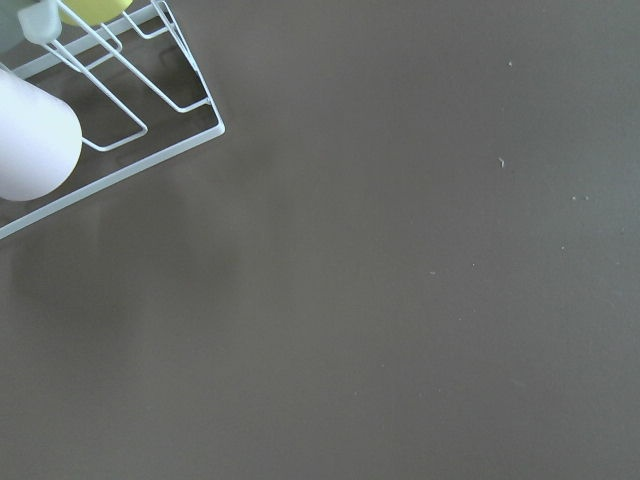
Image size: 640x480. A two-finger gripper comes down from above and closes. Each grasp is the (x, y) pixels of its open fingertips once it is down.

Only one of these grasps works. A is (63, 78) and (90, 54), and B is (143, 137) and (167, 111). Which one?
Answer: A

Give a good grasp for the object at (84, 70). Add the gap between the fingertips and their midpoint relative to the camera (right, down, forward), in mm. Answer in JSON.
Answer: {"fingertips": [[83, 89], [101, 66]], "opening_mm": 23, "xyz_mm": [-174, -126, 354]}

